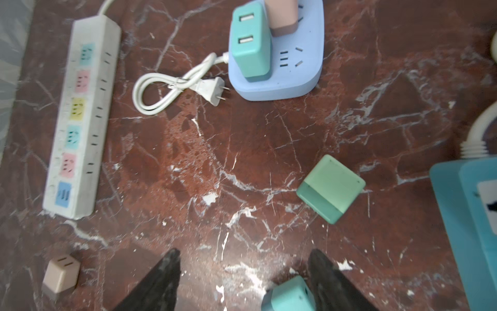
Which direction, left or right, must x grow across the image so that the teal charger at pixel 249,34 gets a larger x than the blue socket block at pixel 64,187?
(a) left
(b) right
Answer: b
To look directly at the blue socket block at pixel 64,187, should a person sharing the camera's viewpoint turn left or right?
(a) right
(b) left
Answer: b
